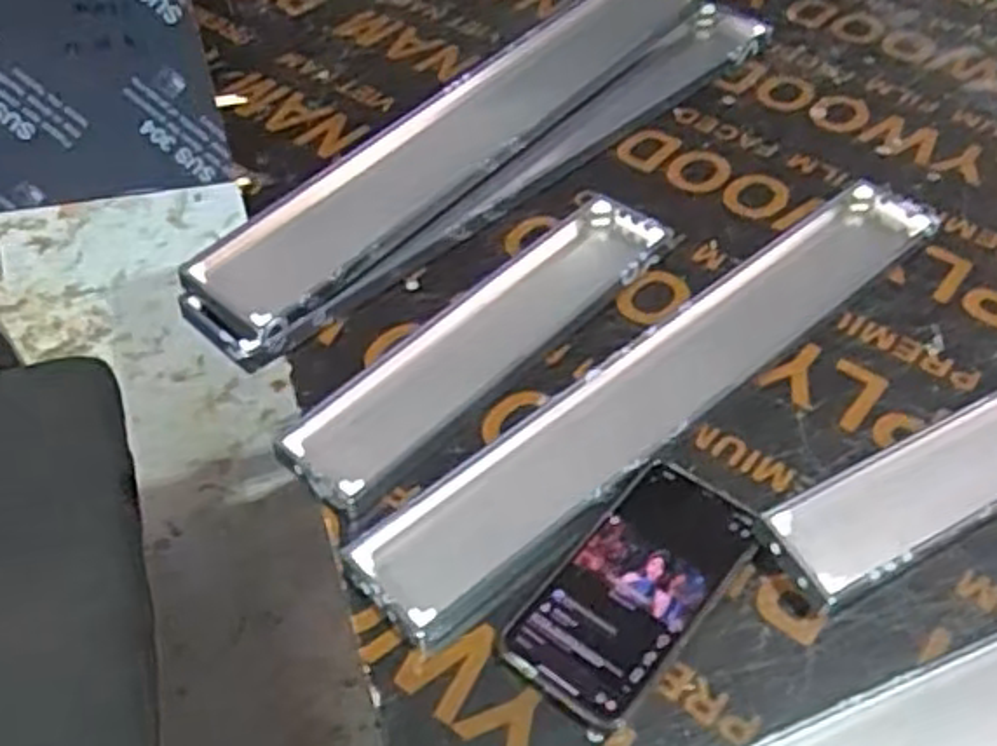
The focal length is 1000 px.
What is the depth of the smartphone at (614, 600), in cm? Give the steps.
Edge pixels: (710, 487), (544, 696)
Physical size parallel to the image plane ≈ 14.4 cm
Size in pixels = √((710 - 544)² + (696 - 487)²) = 267 px
Distance from the camera = focal length × physical size / size in pixels = 1000 × 14.4 / 267 = 53.9 cm
